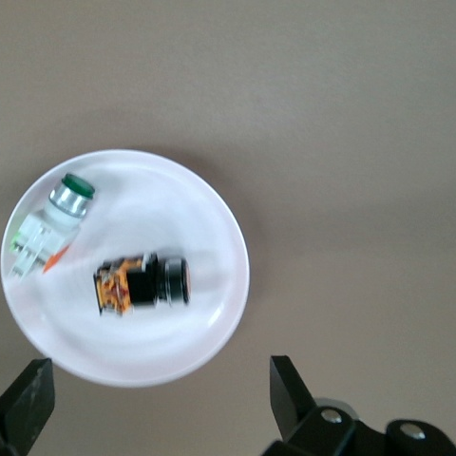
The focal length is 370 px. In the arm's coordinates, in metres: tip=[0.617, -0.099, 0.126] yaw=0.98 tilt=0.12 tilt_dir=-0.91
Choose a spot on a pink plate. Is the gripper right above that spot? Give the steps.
Pink plate: at (164, 205)
Where the gripper would land: (174, 280)
Offset right in the picture ≈ -0.008 m
Offset up in the picture ≈ 0.050 m
Picture right, in the arm's axes = (cos(yaw), sin(yaw)) = (cos(0.98), sin(0.98)) = (0.557, 0.830)
Picture up, in the arm's axes = (-sin(yaw), cos(yaw)) = (-0.830, 0.557)
Move = offset right × picture right + offset up × picture up = -0.008 × (0.557, 0.830) + 0.050 × (-0.830, 0.557) = (-0.046, 0.021) m
New position = tip + move = (0.617, -0.099) + (-0.046, 0.021) = (0.571, -0.078) m
Length of the move = √((-0.046)² + 0.021²) = 0.051 m
Lined up (within 0.02 m)? 0.051 ≥ 0.02, so no
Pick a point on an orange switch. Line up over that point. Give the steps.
Orange switch: at (142, 284)
Where the gripper would land: (174, 280)
Offset right in the picture ≈ -0.024 m
Offset up in the picture ≈ -0.003 m
Picture right, in the arm's axes = (cos(yaw), sin(yaw)) = (cos(0.98), sin(0.98)) = (0.557, 0.830)
Picture up, in the arm's axes = (-sin(yaw), cos(yaw)) = (-0.830, 0.557)
Move = offset right × picture right + offset up × picture up = -0.024 × (0.557, 0.830) + (-0.003) × (-0.830, 0.557) = (-0.011, -0.022) m
New position = tip + move = (0.617, -0.099) + (-0.011, -0.022) = (0.606, -0.121) m
Length of the move = √((-0.011)² + (-0.022)²) = 0.025 m
Already lined up (within 0.02 m)? 0.025 ≥ 0.02, so no
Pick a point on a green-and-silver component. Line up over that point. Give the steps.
Green-and-silver component: at (51, 226)
Where the gripper would land: (174, 280)
Offset right in the picture ≈ -0.084 m
Offset up in the picture ≈ 0.040 m
Picture right, in the arm's axes = (cos(yaw), sin(yaw)) = (cos(0.98), sin(0.98)) = (0.557, 0.830)
Picture up, in the arm's axes = (-sin(yaw), cos(yaw)) = (-0.830, 0.557)
Move = offset right × picture right + offset up × picture up = -0.084 × (0.557, 0.830) + 0.040 × (-0.830, 0.557) = (-0.080, -0.047) m
New position = tip + move = (0.617, -0.099) + (-0.080, -0.047) = (0.537, -0.146) m
Length of the move = √((-0.080)² + (-0.047)²) = 0.093 m
Already lined up (within 0.02 m)? 0.093 ≥ 0.02, so no
